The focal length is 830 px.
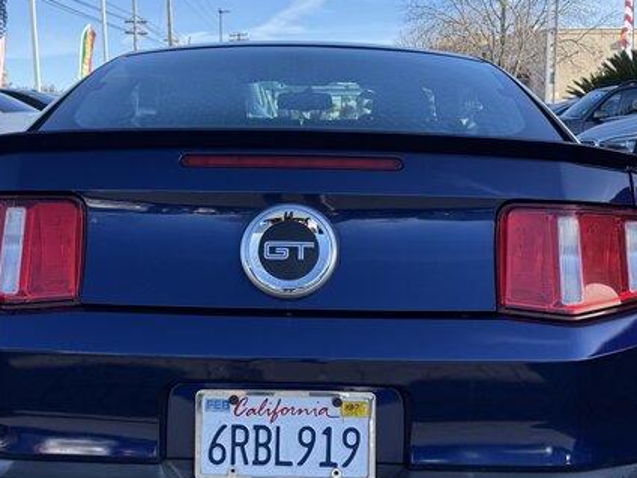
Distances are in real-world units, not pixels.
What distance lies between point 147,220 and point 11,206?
0.31 meters

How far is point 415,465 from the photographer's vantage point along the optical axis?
5.39ft

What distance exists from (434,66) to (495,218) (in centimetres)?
130

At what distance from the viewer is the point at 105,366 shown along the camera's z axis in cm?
164

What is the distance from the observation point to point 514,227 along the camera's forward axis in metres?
1.72

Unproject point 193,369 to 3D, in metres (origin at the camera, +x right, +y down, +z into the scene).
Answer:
(-0.25, 0.26, 1.63)

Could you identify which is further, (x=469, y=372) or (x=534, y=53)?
(x=534, y=53)

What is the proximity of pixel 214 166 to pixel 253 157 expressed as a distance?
0.27 ft

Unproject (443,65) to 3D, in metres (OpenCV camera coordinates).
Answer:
(0.44, -0.61, 2.92)

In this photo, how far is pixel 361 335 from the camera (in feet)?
5.38

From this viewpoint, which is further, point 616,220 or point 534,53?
point 534,53

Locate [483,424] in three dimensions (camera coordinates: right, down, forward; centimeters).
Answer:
(33, 37, 165)

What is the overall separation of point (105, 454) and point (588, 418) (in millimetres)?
975

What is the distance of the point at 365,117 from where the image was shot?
2.52 meters

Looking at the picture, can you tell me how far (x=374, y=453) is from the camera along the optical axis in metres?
1.64

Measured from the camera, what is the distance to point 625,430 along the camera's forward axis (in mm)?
1718

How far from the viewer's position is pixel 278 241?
1.67 m

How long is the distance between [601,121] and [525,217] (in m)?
10.7

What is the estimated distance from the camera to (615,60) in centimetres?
1808

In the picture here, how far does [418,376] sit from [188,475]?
502 mm

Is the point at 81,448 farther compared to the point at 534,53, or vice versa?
the point at 534,53
